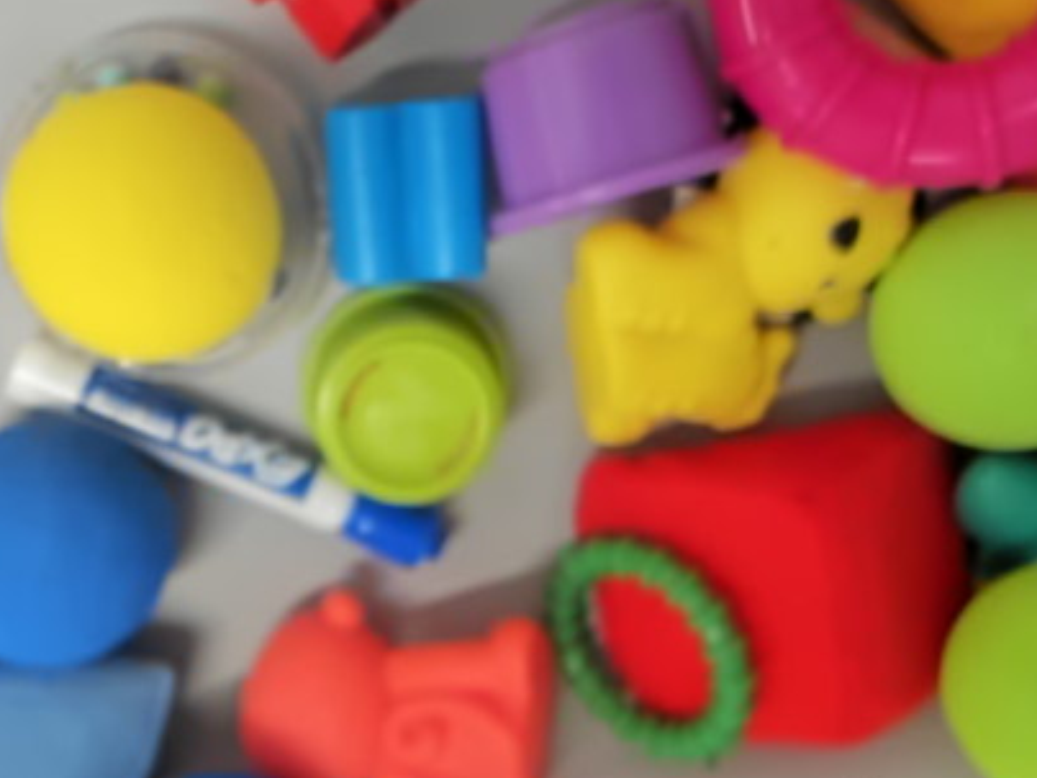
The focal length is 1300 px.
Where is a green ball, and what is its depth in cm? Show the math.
Pixel: (1012, 301)
Edge pixels: (1008, 193), (1008, 448)
Apparent span = 448 - 193 = 255 px
True span ~ 5.7 cm
Distance from the camera = focal length * true span / apparent span = 1300 * 5.7 / 255 = 29.1 cm
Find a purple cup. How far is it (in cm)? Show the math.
Pixel: (601, 101)
Edge pixels: (495, 139), (706, 74)
Apparent span = sqrt((706 - 495)**2 + (139 - 74)**2) = 221 px
True span ~ 4.7 cm
Distance from the camera = focal length * true span / apparent span = 1300 * 4.7 / 221 = 27.6 cm
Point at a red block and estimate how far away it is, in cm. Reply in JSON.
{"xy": [820, 525], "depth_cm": 30.1}
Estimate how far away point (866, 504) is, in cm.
30.7
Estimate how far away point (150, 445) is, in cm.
33.6
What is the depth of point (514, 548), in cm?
36.1
